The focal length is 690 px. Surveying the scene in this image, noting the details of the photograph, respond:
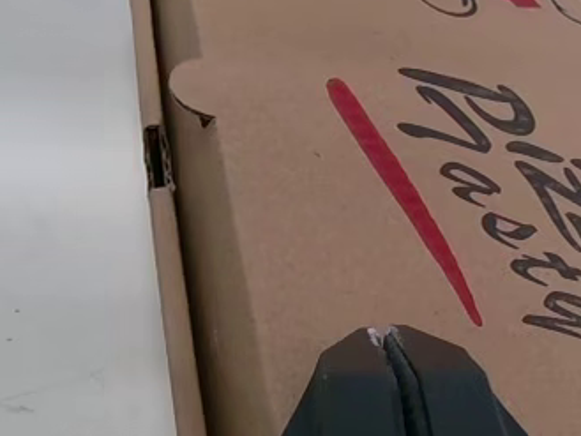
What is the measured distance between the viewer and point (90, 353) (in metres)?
0.161

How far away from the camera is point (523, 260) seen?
12.9 centimetres

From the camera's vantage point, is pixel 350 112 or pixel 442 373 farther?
pixel 350 112

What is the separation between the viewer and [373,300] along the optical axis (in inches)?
4.41

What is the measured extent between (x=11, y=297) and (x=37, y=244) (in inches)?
0.62

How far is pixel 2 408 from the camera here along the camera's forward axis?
0.504ft

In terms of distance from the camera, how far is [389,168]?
0.135 metres

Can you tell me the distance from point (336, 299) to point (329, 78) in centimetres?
5.6

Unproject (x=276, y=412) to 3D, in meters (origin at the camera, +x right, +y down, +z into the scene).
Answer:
(-0.002, 0.028, 0.098)

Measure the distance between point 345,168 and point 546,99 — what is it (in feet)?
0.211

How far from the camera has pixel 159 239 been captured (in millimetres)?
153

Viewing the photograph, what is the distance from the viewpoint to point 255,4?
0.159m

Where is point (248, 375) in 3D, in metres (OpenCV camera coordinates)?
(-0.007, 0.024, 0.106)

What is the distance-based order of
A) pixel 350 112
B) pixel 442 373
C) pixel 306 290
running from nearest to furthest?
pixel 442 373, pixel 306 290, pixel 350 112

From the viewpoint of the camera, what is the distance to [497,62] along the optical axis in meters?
0.168

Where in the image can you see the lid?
(507, 210)

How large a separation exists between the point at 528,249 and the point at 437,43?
0.195 ft

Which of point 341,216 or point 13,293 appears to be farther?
point 13,293
